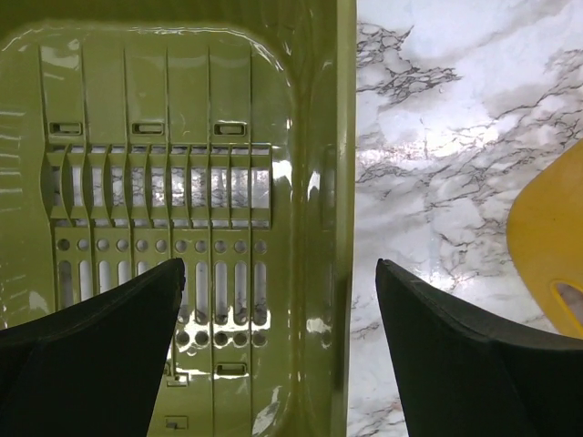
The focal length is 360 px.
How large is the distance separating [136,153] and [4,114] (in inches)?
3.96

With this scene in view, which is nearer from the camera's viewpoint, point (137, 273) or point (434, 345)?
point (434, 345)

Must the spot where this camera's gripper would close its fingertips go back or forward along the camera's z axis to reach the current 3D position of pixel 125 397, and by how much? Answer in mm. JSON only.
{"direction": "back", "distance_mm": 50}

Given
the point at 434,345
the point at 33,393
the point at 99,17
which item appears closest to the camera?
the point at 33,393

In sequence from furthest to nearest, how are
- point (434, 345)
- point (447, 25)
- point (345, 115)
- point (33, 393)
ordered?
point (447, 25) → point (345, 115) → point (434, 345) → point (33, 393)

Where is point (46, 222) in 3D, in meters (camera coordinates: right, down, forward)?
(-0.195, 0.000, 0.278)

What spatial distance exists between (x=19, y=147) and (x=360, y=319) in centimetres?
30.8

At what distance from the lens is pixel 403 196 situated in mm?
306

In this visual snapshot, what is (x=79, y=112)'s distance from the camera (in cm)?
27.1

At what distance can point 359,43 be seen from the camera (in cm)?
29.4

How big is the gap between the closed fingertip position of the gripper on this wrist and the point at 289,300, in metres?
0.154

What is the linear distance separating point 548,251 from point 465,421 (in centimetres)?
25.4

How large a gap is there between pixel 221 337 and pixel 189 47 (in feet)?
0.760

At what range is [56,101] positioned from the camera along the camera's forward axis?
270mm

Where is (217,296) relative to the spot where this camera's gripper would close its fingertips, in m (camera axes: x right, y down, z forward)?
(-0.057, 0.042, 0.144)

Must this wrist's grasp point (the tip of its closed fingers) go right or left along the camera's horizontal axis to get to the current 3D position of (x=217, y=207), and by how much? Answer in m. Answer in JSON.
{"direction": "left", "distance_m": 0.055}

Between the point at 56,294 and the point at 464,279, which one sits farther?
the point at 464,279

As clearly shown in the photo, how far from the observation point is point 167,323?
0.130m

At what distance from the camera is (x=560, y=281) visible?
270 millimetres

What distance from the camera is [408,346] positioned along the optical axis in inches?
4.30

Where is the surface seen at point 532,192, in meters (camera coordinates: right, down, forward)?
(0.199, -0.025, 0.295)

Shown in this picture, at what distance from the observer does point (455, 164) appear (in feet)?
0.996

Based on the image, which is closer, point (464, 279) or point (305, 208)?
point (305, 208)

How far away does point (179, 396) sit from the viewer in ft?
0.975

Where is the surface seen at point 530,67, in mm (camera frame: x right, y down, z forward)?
(199, -131, 297)

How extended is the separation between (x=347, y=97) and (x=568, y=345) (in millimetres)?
108

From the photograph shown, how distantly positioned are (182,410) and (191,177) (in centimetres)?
19.5
